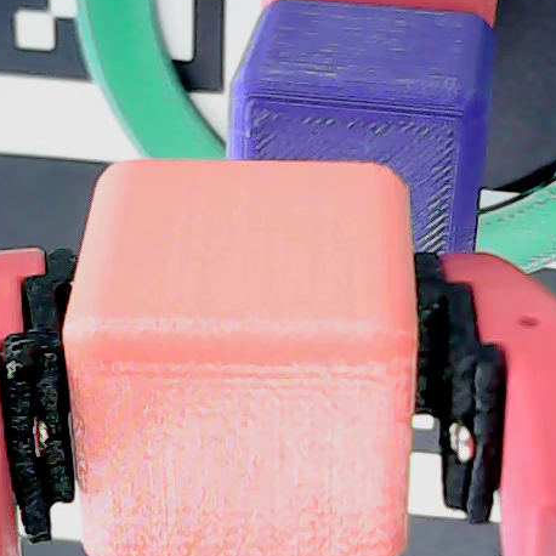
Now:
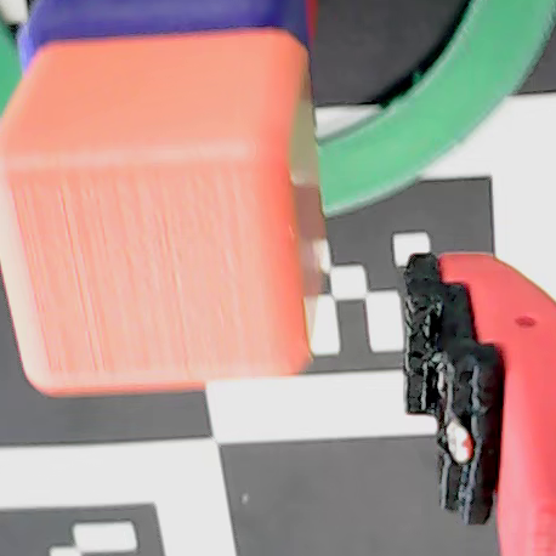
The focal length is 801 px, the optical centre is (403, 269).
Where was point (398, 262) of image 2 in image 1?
hidden
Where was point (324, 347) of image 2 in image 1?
hidden
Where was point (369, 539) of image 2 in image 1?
out of view
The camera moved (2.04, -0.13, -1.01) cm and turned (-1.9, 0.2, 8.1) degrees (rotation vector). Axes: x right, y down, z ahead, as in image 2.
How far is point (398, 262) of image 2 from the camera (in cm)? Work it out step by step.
Match in image 1: hidden, so can't triangulate
Estimated depth ≈ 13.5 cm
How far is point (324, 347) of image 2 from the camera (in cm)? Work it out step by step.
Match in image 1: hidden, so can't triangulate
Estimated depth ≈ 14.2 cm
